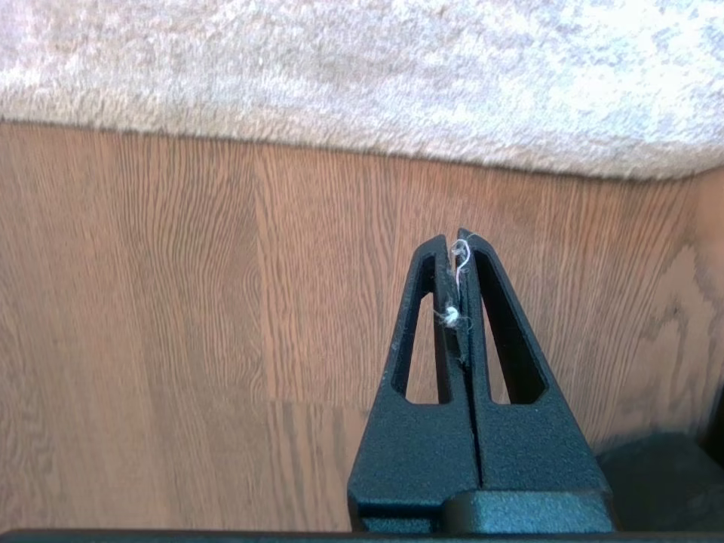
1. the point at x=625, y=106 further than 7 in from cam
Yep.
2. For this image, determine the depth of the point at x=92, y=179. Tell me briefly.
Close to 18.9 in.
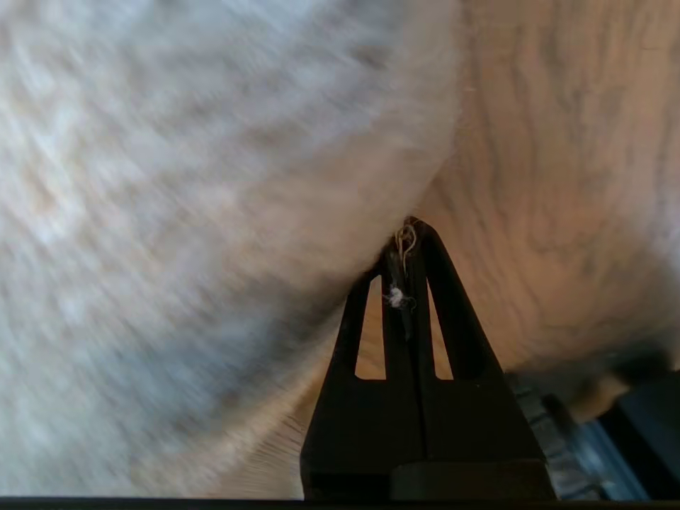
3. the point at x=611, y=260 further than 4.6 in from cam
Yep.
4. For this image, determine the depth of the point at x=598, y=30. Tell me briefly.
Close to 5.6 in.
